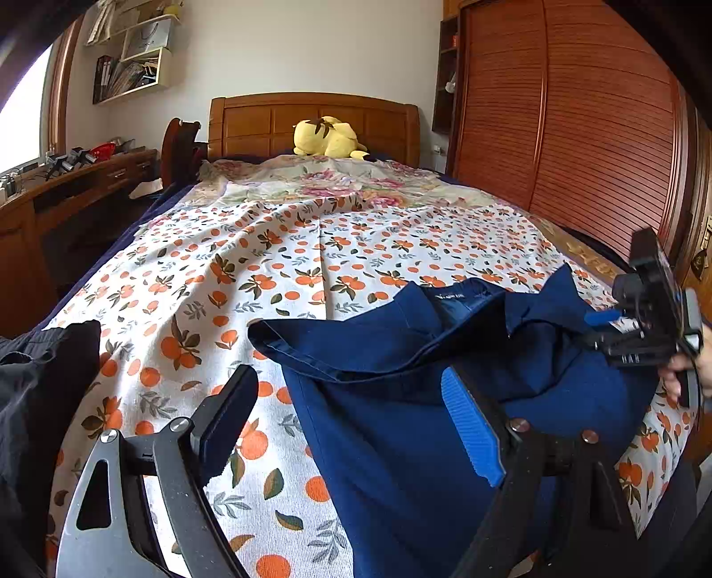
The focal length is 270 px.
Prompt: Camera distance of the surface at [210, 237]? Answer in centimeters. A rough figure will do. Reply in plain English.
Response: The distance between the lens and the surface at [210, 237] is 48 centimeters.

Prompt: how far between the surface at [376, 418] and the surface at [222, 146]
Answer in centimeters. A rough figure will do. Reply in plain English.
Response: The vector from the surface at [376, 418] to the surface at [222, 146] has a length of 171 centimeters.

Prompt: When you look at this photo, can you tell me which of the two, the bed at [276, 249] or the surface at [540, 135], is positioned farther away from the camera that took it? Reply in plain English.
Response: Comparing the surface at [540, 135] and the bed at [276, 249], the more distant object is the surface at [540, 135].

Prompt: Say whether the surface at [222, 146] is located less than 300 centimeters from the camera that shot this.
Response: yes

